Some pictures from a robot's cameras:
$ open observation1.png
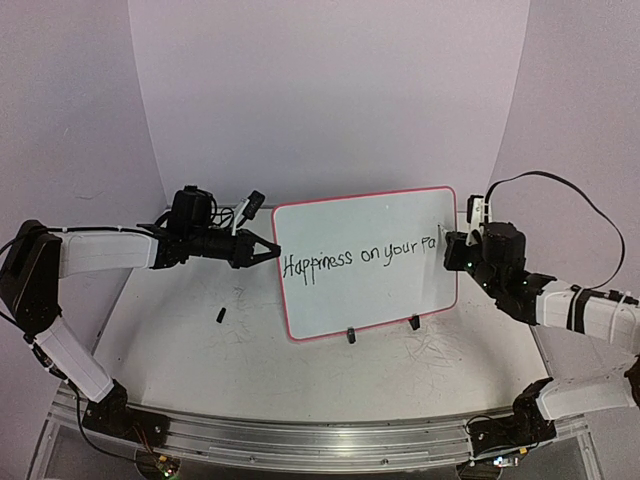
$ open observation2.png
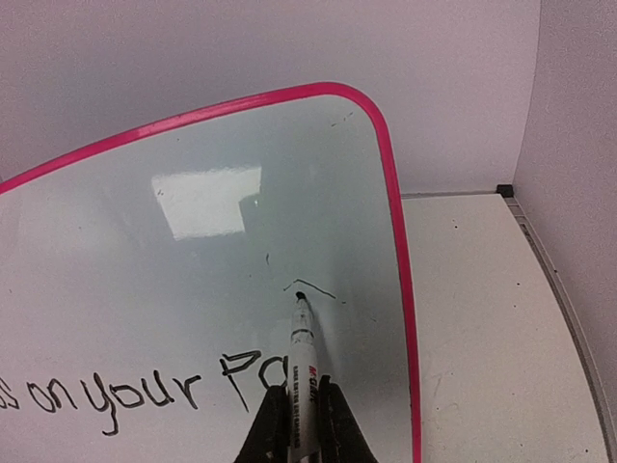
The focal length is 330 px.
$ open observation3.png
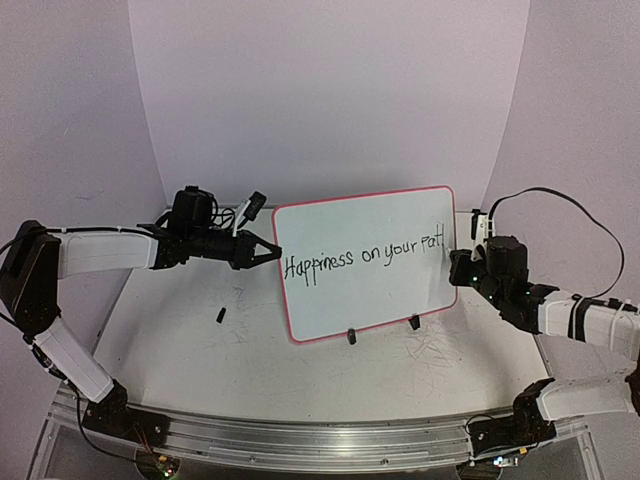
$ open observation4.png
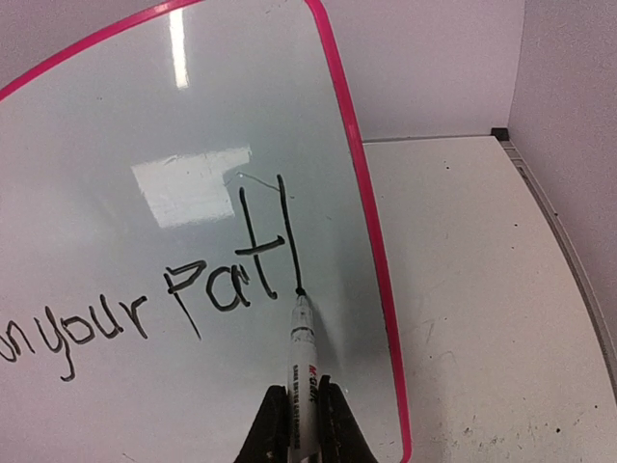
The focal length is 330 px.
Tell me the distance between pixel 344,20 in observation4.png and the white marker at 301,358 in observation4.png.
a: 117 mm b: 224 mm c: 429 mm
c
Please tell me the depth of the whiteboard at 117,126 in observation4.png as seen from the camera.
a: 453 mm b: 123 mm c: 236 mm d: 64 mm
b
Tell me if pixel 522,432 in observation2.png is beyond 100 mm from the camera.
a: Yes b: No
a
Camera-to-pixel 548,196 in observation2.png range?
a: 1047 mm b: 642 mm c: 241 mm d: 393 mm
d
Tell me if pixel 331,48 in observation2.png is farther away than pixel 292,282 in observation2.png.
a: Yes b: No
a
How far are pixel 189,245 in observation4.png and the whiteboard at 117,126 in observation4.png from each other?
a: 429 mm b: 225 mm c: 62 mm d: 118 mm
c
